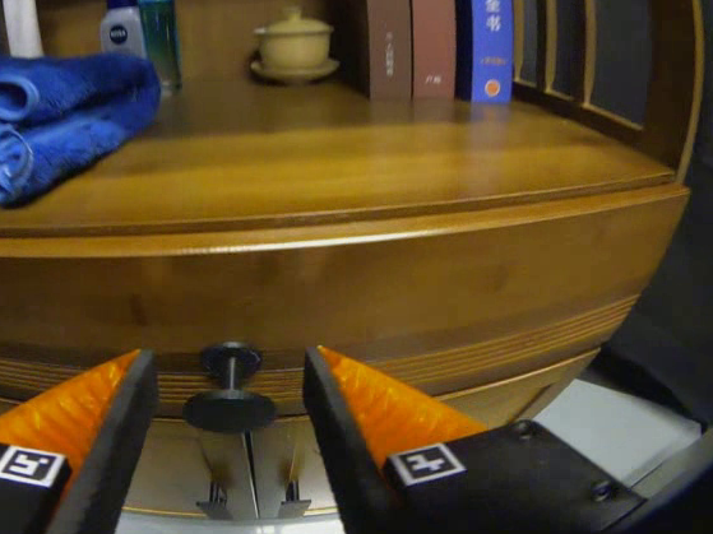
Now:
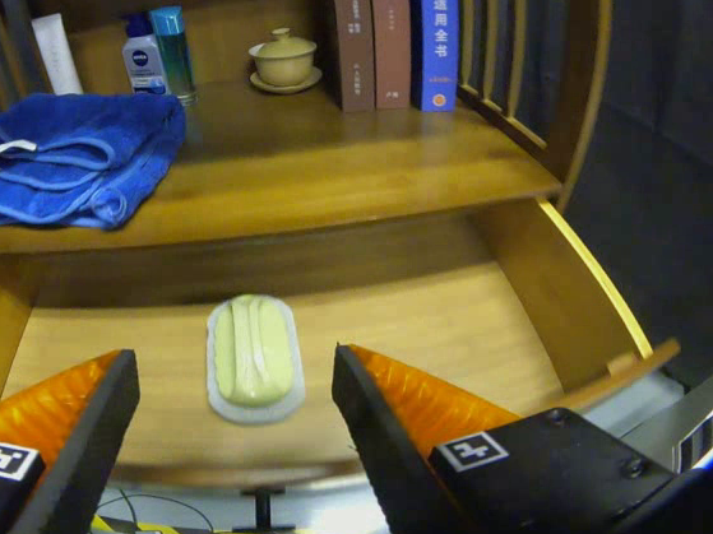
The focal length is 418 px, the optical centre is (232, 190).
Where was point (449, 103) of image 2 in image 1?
[504, 93]
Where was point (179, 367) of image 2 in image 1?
hidden
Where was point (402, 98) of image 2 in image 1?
[445, 85]
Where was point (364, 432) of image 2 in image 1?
on the gripper
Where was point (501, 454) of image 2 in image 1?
on the gripper
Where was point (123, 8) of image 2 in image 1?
out of view
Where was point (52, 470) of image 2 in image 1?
on the gripper
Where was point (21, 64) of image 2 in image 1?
out of view
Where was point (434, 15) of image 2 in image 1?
out of view
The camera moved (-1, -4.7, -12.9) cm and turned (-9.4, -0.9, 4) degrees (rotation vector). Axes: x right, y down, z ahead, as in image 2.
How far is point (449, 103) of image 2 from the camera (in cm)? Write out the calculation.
Match in image 1: (504, 93)
Lens distortion: too large to triangulate
Depth by eye ~ 39.2 cm
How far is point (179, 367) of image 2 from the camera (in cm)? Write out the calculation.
Match in image 1: hidden, so can't triangulate
Depth by eye ~ 31.9 cm
